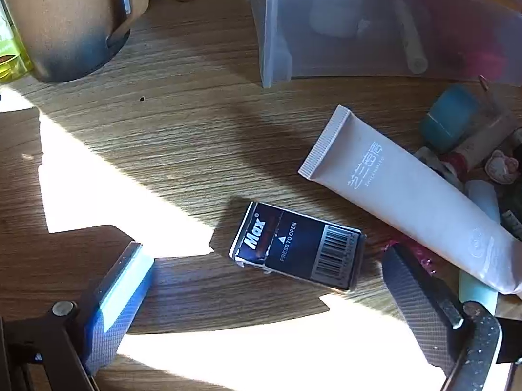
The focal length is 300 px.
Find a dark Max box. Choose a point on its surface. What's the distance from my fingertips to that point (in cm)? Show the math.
Where the fingertips would meet: at (267, 242), depth ≈ 13.1 cm
Dark Max box: at (298, 249), depth ≈ 11.5 cm
Forward = object depth - fingertip depth = 11.5 - 13.1 = -1.6 cm
Right of the fingertips ≈ 1.2 cm
Down from the fingertips ≈ -0.1 cm
Straight-line distance = √(forward² + right² + down²) = √((-1.6)² + 1.2² + (-0.1)²) = 2.0 cm
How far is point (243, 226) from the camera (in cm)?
12.1
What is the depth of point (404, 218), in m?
0.108
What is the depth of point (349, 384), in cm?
9.0
